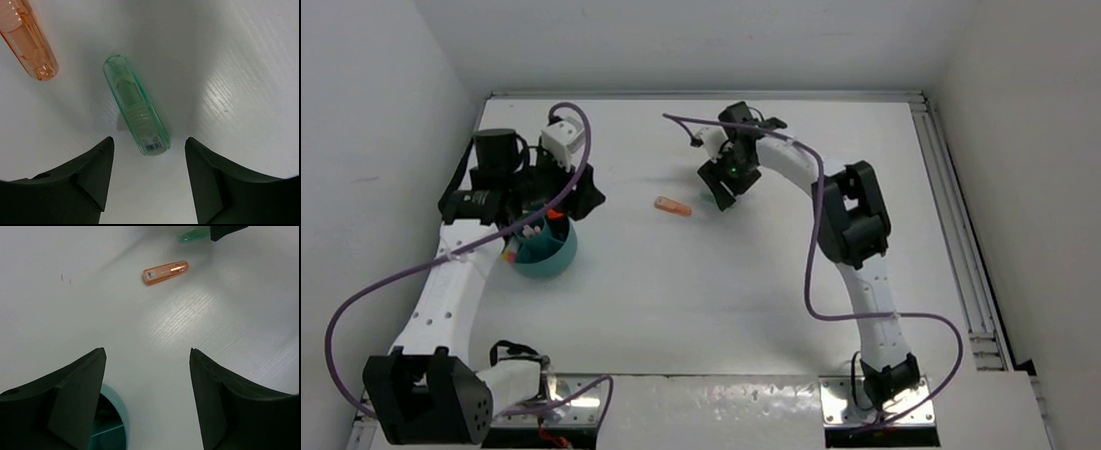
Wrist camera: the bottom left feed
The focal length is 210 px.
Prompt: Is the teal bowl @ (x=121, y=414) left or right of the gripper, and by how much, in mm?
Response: 37 millimeters to the left.

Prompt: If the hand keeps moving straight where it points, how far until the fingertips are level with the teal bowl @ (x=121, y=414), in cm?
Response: 1.1 centimeters.

